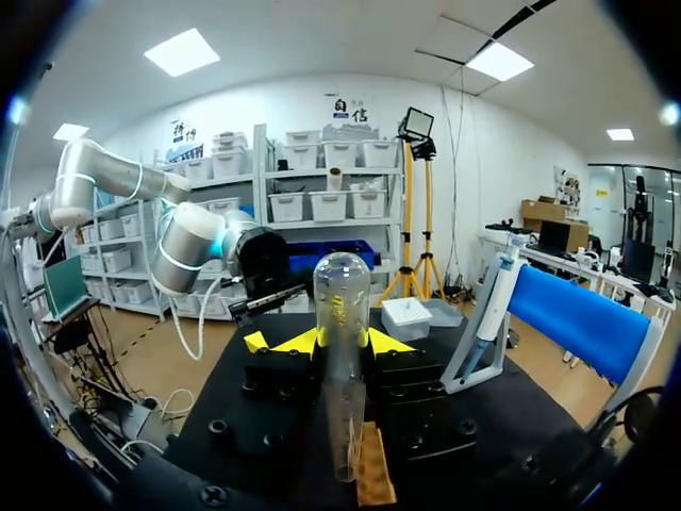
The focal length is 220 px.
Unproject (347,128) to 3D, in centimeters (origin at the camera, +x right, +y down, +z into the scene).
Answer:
(2.5, -126.8, 210.4)

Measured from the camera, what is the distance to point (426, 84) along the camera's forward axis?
205.9cm

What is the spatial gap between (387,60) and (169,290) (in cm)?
254.8

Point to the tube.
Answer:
(344, 373)

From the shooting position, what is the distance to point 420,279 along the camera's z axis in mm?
2395

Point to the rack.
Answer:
[370,482]

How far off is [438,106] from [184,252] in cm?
287.2

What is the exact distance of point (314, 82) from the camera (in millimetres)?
1962

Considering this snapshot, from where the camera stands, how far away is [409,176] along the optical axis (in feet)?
5.391

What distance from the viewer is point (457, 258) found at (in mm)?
2510

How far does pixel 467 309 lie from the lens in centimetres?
209.0

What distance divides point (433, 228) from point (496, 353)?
7.314 feet

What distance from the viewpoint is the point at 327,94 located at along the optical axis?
2010 millimetres

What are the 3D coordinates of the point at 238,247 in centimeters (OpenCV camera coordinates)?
(-13.6, -0.3, 26.5)

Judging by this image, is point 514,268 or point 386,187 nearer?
point 514,268

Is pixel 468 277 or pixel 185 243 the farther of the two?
pixel 468 277

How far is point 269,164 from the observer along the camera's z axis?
1870 millimetres

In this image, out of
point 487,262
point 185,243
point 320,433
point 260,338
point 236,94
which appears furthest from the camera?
point 487,262

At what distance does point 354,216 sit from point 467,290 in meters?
1.750
